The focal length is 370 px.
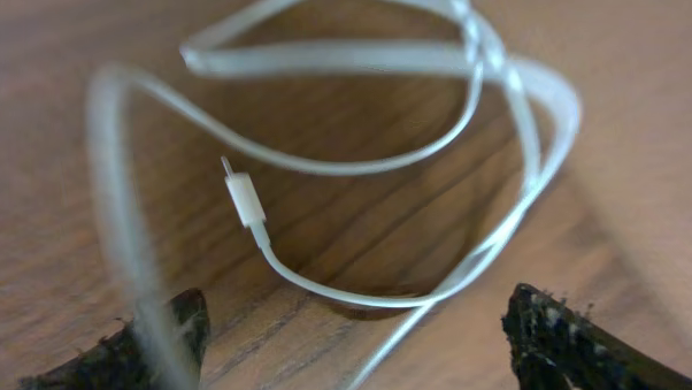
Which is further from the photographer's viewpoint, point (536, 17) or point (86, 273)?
point (536, 17)

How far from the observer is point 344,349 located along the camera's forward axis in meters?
0.13

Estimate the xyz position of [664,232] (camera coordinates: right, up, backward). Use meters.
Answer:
(0.130, -0.015, -0.149)

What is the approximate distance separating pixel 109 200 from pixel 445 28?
0.462 ft

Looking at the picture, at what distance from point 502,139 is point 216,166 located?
0.11 m

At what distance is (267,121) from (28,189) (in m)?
0.08

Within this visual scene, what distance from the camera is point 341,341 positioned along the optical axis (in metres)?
0.13

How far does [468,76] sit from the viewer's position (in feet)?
0.49

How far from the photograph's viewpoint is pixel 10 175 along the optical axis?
12.2 cm

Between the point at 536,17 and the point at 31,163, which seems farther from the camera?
the point at 536,17

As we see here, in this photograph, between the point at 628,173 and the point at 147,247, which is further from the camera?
the point at 628,173

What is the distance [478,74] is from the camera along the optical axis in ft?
0.49

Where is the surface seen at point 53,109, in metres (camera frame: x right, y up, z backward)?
(-0.100, 0.029, -0.127)

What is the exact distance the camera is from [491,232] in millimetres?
140

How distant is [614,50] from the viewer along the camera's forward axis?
0.16 meters

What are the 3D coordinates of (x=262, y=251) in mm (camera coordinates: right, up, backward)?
(-28, -19, -128)

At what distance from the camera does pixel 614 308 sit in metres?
0.14

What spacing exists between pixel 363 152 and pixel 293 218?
35 millimetres

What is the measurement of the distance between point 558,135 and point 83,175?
177mm

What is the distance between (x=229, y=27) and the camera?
0.14 meters

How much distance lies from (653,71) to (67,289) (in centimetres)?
24.4
